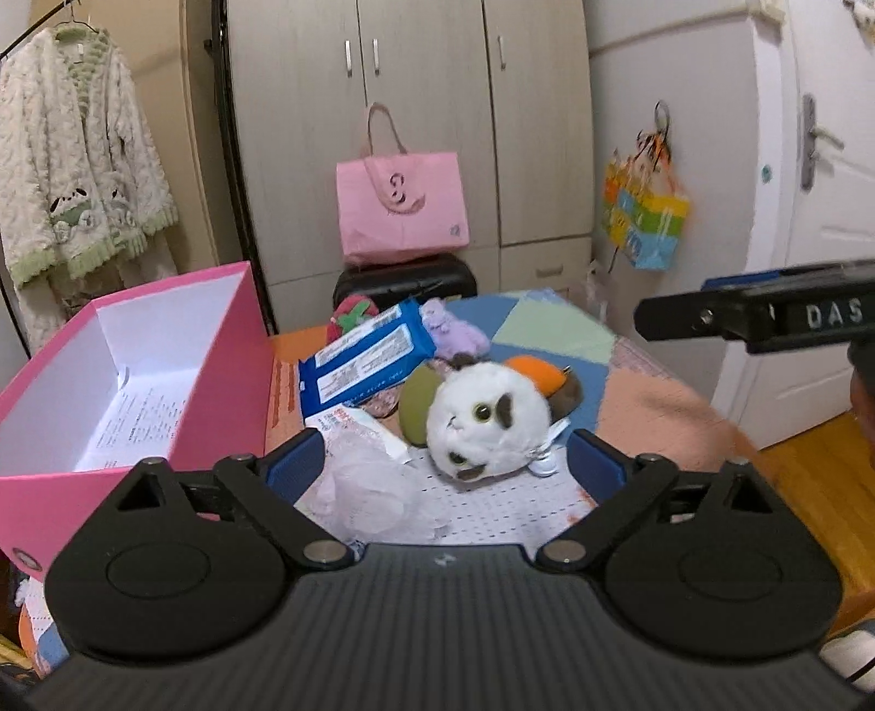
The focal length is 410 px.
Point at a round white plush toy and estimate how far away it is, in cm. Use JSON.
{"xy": [487, 425], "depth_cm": 22.5}
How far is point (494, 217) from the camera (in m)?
1.162
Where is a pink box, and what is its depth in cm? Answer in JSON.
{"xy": [162, 368], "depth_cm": 37.7}
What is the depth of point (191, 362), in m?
0.384
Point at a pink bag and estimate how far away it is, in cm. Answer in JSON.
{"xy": [399, 205], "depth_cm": 96.0}
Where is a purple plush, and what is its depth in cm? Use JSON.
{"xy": [454, 337], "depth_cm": 36.5}
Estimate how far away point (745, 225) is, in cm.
64.2
